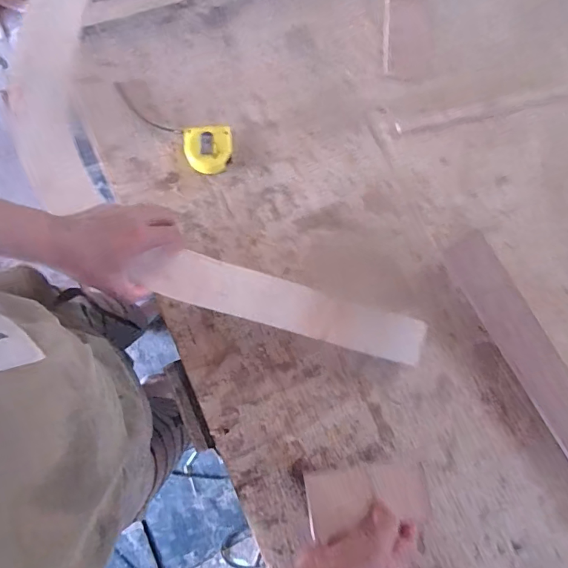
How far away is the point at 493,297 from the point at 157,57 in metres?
0.610

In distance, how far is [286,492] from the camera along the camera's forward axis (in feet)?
1.867

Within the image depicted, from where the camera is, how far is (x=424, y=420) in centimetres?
59.2

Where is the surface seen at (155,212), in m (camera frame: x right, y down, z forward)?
(-0.149, -0.083, 0.499)

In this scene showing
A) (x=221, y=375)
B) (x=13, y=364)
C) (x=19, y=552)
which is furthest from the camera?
(x=221, y=375)

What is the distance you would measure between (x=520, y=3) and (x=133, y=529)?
1517mm

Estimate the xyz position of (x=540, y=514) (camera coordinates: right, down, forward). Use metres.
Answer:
(0.334, 0.300, 0.561)

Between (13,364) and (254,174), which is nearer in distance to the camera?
(13,364)

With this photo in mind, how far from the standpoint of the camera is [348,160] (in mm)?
654

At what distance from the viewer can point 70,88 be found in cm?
62.1

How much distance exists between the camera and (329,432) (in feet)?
1.925

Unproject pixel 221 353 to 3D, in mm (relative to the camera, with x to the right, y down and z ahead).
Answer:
(-85, 95, 595)

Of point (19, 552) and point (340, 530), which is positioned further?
point (340, 530)

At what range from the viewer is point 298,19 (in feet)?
2.241

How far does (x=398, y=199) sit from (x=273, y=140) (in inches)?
8.23

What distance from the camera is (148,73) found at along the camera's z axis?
65.2 centimetres

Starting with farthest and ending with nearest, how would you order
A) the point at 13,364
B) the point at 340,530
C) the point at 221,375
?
the point at 221,375 > the point at 340,530 > the point at 13,364

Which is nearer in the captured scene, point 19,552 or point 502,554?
point 19,552

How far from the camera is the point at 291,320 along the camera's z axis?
1.812 feet

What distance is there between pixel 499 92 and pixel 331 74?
0.874ft

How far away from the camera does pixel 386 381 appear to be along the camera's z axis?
1.962 feet

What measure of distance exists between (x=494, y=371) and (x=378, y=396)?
168 millimetres

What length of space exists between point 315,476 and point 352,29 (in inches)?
26.17
